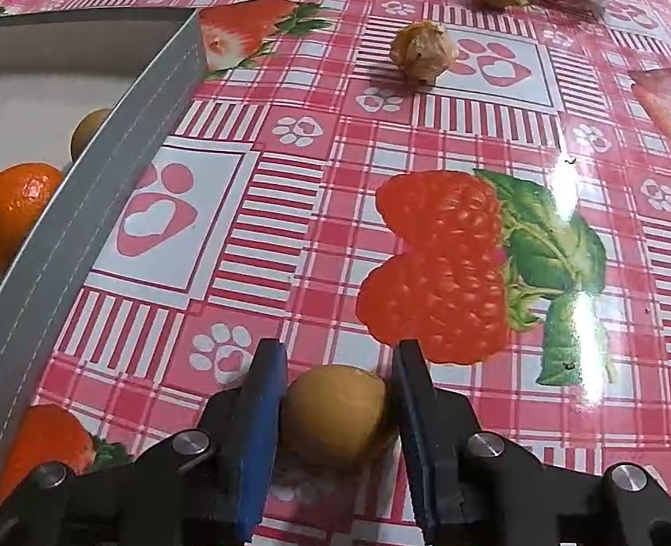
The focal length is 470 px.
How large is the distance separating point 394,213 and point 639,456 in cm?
11.4

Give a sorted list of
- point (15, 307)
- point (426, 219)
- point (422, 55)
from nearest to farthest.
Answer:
point (15, 307), point (426, 219), point (422, 55)

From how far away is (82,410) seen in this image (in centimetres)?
12.1

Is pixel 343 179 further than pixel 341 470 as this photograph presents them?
Yes

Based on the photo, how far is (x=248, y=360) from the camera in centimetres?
13.2

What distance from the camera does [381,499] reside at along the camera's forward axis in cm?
11.2

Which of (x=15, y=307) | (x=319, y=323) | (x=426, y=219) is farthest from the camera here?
(x=426, y=219)

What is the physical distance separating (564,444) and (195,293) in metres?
0.118

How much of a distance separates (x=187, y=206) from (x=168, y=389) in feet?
0.220

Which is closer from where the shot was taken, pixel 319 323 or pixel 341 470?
pixel 341 470

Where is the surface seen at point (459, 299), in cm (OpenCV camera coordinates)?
(3.8, 0.8, 14.3)

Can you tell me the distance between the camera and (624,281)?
0.146 metres

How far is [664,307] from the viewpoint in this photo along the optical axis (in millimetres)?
140

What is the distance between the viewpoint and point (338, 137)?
181 millimetres

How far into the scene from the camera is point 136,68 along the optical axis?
0.653ft

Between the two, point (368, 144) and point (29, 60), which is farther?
point (29, 60)

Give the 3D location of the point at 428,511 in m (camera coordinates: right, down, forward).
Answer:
(0.015, 0.039, 0.069)

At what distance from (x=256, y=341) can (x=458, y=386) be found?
0.059 meters

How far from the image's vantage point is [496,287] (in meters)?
0.145

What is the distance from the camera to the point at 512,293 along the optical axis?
0.471 feet

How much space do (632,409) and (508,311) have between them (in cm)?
5.2

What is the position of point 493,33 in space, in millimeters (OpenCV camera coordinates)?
(89, -133, 232)

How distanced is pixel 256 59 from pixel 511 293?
160mm
